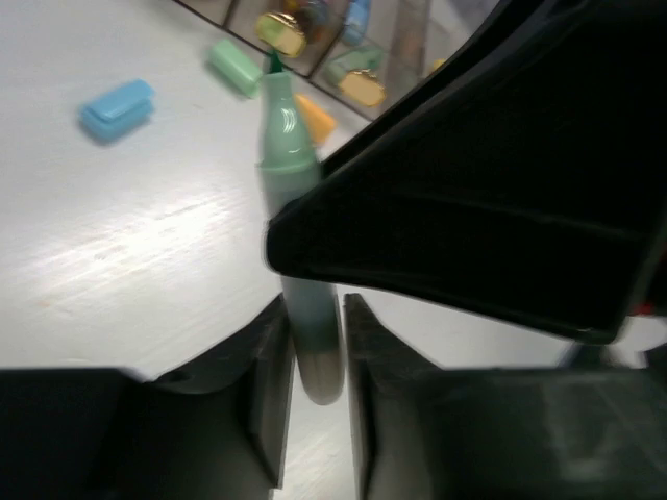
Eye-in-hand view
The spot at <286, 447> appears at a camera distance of 24.2 centimetres.
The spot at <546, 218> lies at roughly 8.1 centimetres from the camera.
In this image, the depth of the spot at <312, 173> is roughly 10.1 centimetres.
